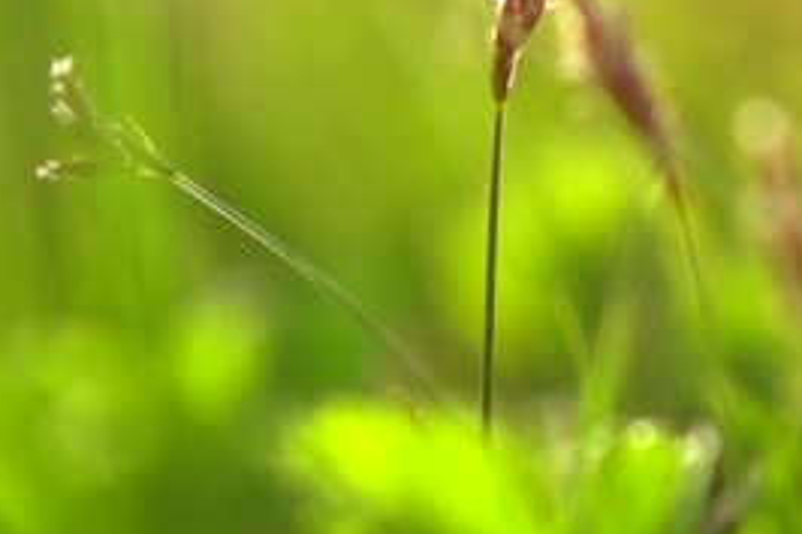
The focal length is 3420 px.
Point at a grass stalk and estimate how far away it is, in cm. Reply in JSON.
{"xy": [492, 276], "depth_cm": 18.0}
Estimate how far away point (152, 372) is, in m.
0.23
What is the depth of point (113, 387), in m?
0.23
